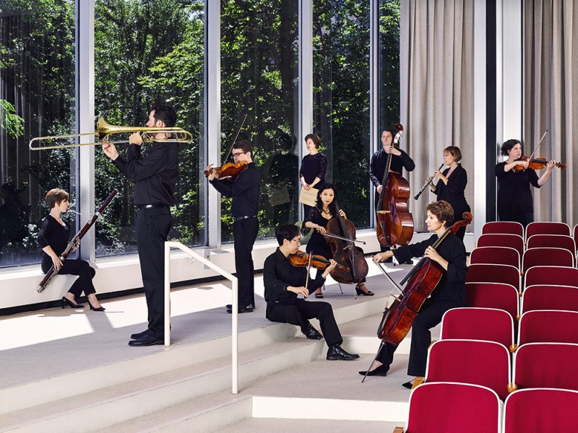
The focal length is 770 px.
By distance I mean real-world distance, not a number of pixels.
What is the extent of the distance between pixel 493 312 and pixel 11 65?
411cm

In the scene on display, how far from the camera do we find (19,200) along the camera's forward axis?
603 cm

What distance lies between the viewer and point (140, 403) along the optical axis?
13.2ft

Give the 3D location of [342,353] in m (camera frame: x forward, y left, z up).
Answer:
(5.28, -0.37, -0.95)

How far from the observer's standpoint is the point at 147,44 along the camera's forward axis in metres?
7.02

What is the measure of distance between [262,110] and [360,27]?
7.23 ft

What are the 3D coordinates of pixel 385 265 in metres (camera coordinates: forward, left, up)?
(8.53, -1.07, -0.54)

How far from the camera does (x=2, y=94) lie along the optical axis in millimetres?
5867

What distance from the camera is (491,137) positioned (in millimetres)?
8680

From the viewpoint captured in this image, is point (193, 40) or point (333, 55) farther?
point (333, 55)

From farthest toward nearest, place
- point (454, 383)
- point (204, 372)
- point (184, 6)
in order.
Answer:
point (184, 6)
point (204, 372)
point (454, 383)

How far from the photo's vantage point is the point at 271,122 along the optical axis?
842 cm

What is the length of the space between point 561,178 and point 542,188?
0.76 ft

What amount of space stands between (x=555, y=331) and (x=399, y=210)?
2995mm

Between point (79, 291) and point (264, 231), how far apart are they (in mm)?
2747

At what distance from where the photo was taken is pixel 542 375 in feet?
11.3

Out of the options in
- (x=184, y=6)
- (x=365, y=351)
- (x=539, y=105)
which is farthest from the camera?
(x=539, y=105)

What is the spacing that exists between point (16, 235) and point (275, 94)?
3.49 m

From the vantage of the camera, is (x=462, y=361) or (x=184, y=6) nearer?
(x=462, y=361)

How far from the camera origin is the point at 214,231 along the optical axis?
7734 millimetres

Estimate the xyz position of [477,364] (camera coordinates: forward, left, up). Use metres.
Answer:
(3.53, -0.87, -0.68)

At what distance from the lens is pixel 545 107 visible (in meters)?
8.92

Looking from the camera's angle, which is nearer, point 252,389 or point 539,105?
point 252,389
